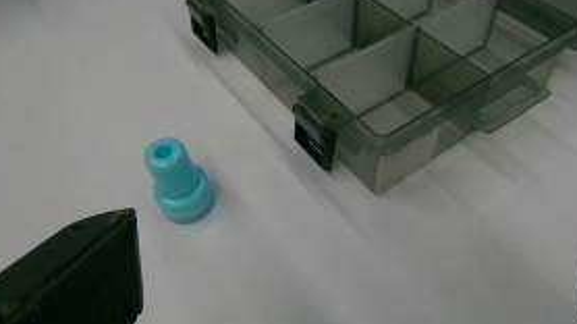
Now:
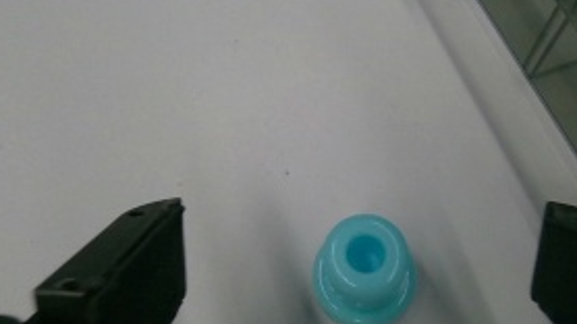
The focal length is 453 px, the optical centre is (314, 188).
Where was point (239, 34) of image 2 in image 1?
[105, 103]
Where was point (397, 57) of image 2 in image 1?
[199, 95]
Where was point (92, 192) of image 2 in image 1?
[18, 200]
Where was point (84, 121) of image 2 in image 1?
[8, 166]
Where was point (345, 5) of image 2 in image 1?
[167, 77]
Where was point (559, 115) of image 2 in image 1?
[284, 100]
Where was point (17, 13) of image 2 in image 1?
out of view
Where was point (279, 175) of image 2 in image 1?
[136, 165]
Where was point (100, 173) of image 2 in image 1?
[23, 190]
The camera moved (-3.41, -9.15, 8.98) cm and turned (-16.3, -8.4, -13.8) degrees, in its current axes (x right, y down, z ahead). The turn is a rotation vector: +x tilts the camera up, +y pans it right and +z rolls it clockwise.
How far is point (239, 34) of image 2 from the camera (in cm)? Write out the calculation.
Same point in image 1: (105, 103)
Lens distortion: small
Corrected for the turn = (105, 103) rotated by (16.3, 8.4, 13.8) degrees = (205, -77)
Shift in y = -77 − 34 = -111 px
Pixels from centre = -77 − 188 = -265 px
Depth = (focal length × move down − pixels from centre × move ahead) / shift = (453 × (-9.15) − (-265) × 8.98) / (-111) = (-4144.95 − (-2379.7)) / (-111) = -1765.25 / (-111) = 15.9 cm
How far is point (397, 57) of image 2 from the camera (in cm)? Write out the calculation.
Same point in image 1: (199, 95)
Lens distortion: small
Corrected for the turn = (199, 95) rotated by (16.3, 8.4, 13.8) degrees = (302, -67)
Shift in y = -67 − 57 = -124 px
Pixels from centre = -67 − 188 = -255 px
Depth = (focal length × move down − pixels from centre × move ahead) / shift = (453 × (-9.15) − (-255) × 8.98) / (-124) = (-4144.95 − (-2289.9)) / (-124) = -1855.05 / (-124) = 15.0 cm
